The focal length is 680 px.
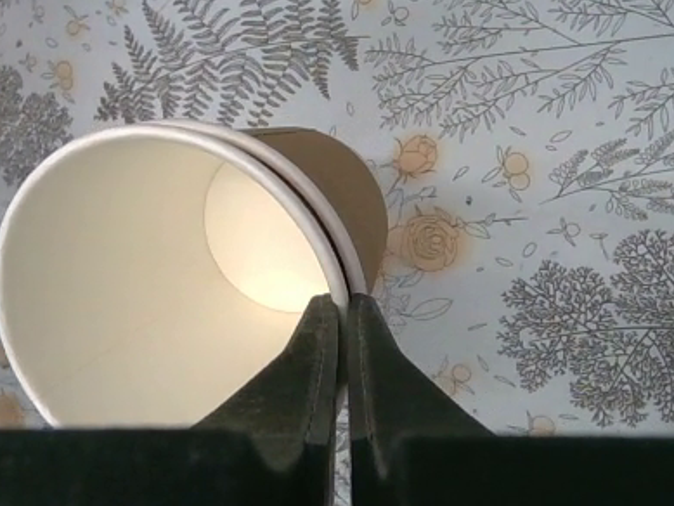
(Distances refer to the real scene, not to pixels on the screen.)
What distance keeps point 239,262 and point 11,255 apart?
0.081m

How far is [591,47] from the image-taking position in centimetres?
27.5

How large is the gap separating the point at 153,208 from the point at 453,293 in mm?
157

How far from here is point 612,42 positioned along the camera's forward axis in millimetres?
271

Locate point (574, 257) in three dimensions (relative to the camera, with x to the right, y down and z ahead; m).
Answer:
(0.101, 0.002, 0.288)

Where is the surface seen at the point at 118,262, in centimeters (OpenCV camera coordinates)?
(-6.1, 0.3, 19.3)

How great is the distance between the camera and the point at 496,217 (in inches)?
11.74

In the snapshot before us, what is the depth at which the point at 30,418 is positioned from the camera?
1.380ft

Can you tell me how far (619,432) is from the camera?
289 millimetres

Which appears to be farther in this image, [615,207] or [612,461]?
[615,207]

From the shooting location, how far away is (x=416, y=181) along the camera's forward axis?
310 mm

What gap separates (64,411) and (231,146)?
0.267 feet

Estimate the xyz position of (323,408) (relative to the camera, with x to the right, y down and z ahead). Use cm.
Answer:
(-0.2, 2.0, 8.7)

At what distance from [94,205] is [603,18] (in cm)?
21.4

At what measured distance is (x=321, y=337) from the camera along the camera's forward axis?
0.116 m

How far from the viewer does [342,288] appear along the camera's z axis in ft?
0.459

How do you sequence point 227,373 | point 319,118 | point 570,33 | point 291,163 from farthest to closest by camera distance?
point 319,118 → point 570,33 → point 227,373 → point 291,163

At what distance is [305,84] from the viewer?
326 millimetres

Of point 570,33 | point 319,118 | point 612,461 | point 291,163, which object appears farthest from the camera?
point 319,118

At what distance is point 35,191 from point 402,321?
0.199 m

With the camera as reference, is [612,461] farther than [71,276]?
No

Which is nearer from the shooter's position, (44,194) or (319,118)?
(44,194)

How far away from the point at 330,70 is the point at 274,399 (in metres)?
0.254
